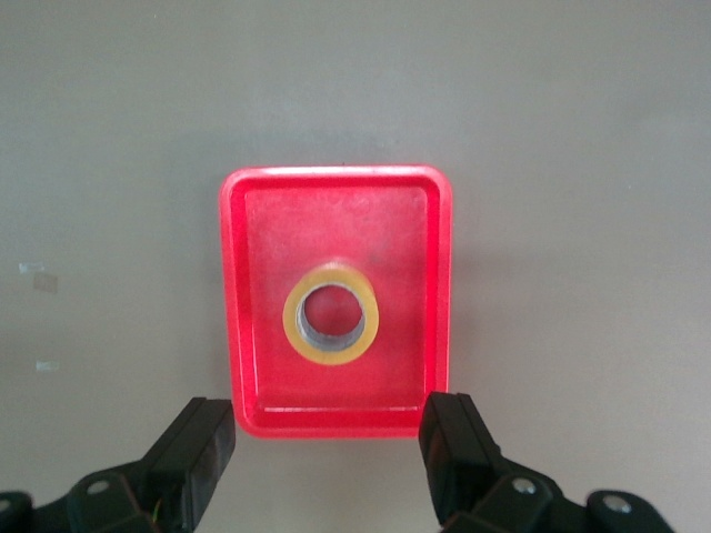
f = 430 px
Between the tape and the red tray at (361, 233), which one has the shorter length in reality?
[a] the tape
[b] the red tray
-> [a]
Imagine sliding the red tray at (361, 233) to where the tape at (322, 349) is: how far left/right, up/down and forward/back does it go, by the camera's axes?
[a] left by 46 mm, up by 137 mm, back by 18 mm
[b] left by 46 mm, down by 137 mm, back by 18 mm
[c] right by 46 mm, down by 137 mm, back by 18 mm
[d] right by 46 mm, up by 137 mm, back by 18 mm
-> [b]
